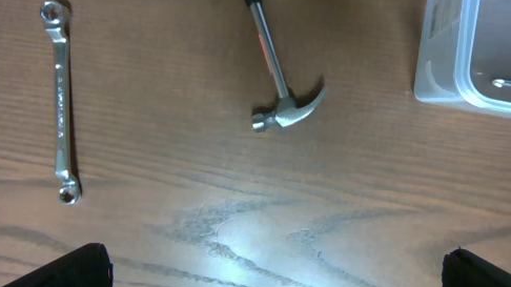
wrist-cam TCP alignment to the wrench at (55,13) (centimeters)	left by 18.4, up by 4.7
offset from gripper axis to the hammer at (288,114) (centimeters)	right by 0.9, down by 2.7
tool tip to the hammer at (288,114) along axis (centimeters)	18.7
